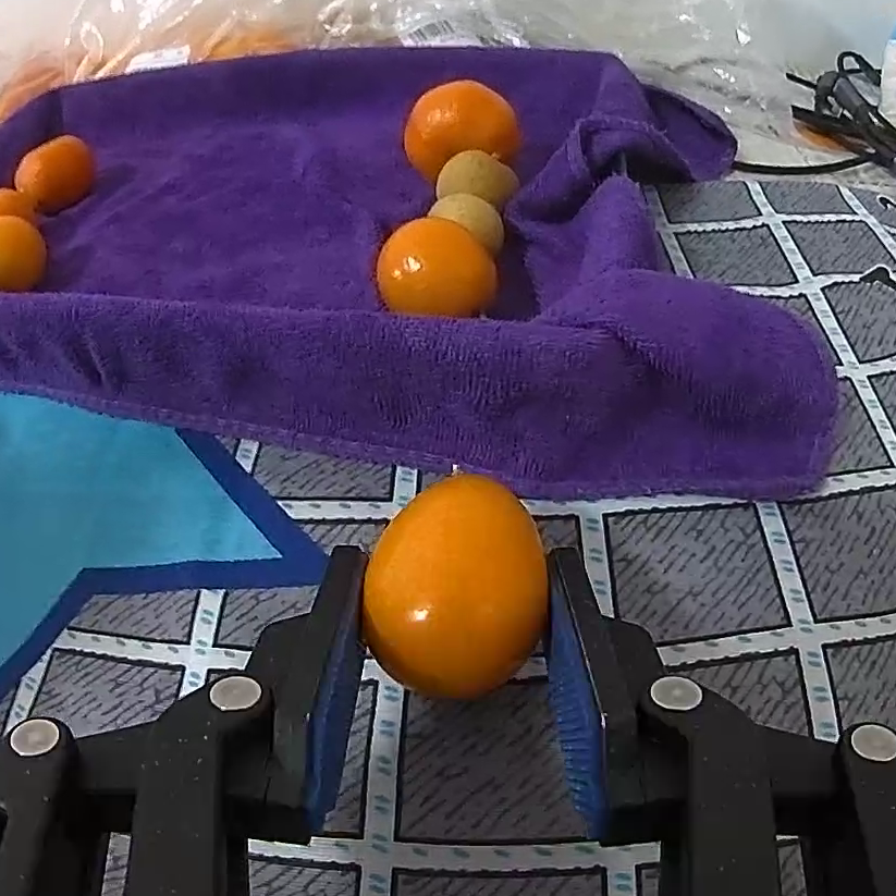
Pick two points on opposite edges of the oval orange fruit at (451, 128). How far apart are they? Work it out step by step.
Actual size ≈ 4.1 cm
Edges: (404, 140), (515, 114)
Apparent size = √((515 − 404)² + (140 − 114)²) = 114 px
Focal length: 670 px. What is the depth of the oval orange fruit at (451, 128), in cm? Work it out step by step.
Depth = focal length × actual size / apparent size = 670 × 4.1 / 114 = 24.1 cm
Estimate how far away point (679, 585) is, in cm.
13.3
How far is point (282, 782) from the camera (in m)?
0.07
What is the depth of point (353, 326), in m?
0.14
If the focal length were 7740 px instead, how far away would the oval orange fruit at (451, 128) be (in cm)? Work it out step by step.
Depth = focal length × actual size / apparent size = 7740 × 4.1 / 114 = 278.4 cm
